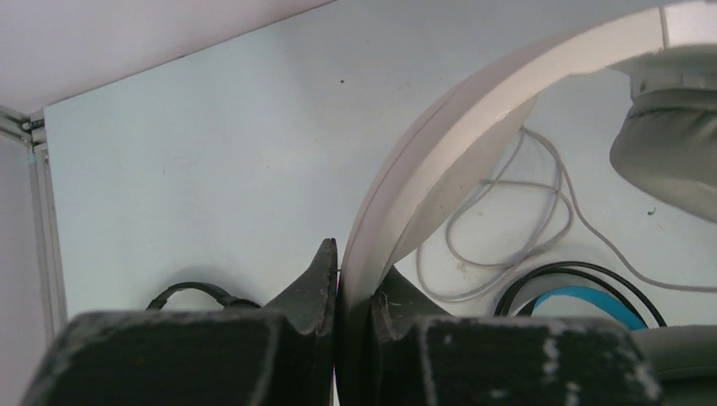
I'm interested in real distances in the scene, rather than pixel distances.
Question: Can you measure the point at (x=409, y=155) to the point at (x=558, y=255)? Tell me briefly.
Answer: Looks like 41.6 centimetres.

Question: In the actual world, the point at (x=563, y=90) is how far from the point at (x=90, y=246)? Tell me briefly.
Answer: About 67.7 centimetres.

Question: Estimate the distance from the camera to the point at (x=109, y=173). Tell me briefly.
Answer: It's 51.6 centimetres away.

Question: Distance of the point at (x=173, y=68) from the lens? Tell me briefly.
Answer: 55.1 centimetres, roughly.

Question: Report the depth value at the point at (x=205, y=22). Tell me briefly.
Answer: Somewhere near 52.1 centimetres.

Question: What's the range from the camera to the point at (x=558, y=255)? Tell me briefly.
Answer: Around 43.6 centimetres.

